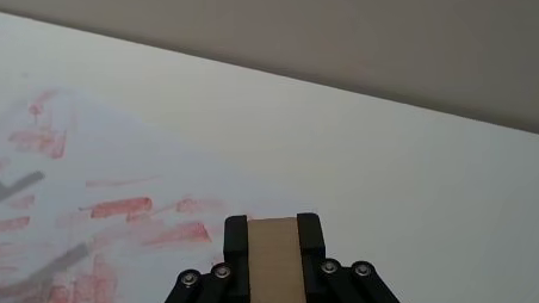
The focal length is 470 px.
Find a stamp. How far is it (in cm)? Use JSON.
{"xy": [278, 267], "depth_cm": 14.6}
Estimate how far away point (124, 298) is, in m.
0.28
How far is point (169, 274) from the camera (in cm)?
28.8
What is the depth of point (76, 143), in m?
0.38
